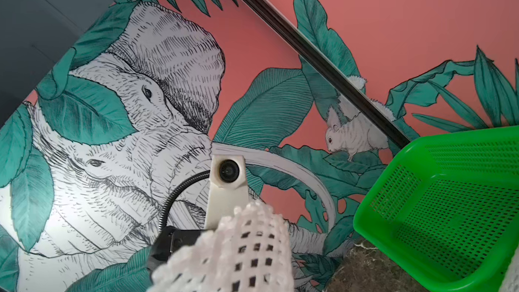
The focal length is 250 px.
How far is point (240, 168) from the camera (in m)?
0.237
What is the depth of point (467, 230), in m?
0.445
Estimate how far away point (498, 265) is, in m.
0.283
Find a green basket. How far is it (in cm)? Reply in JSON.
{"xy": [450, 203], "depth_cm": 51.8}
